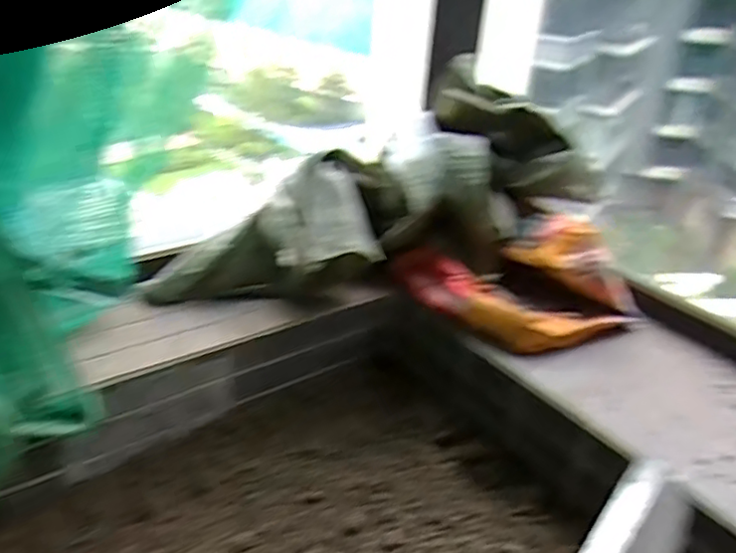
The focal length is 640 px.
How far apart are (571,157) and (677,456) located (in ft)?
1.389

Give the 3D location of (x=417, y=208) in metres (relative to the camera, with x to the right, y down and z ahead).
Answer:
(0.070, -0.097, 0.911)

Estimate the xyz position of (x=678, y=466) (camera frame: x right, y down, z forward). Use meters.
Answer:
(0.337, 0.207, 0.694)

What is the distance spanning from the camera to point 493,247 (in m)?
0.913

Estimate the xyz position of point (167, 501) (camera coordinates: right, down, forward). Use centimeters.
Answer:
(-23.9, 26.8, 76.2)

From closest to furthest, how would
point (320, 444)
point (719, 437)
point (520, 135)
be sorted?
point (719, 437)
point (320, 444)
point (520, 135)

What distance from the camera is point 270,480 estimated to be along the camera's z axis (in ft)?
2.646

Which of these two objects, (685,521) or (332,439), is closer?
(685,521)

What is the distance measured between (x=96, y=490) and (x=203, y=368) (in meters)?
0.187

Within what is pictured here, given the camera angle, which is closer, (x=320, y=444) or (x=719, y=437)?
(x=719, y=437)

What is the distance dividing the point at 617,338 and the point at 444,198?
1.013ft

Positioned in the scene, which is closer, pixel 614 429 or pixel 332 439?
pixel 614 429

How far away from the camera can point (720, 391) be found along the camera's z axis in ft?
2.573

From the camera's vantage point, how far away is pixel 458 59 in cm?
101.6

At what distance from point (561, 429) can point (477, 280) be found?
24.0 cm

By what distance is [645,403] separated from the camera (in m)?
0.764

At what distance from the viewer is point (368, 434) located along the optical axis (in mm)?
900

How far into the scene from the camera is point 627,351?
85.9 cm

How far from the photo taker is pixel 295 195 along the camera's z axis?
2.919 feet

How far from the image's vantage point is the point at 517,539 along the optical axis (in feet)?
2.382

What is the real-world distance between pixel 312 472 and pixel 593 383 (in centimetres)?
37.2

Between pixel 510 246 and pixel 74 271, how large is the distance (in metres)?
0.571

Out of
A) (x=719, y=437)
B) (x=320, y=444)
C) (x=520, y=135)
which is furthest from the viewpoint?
(x=520, y=135)
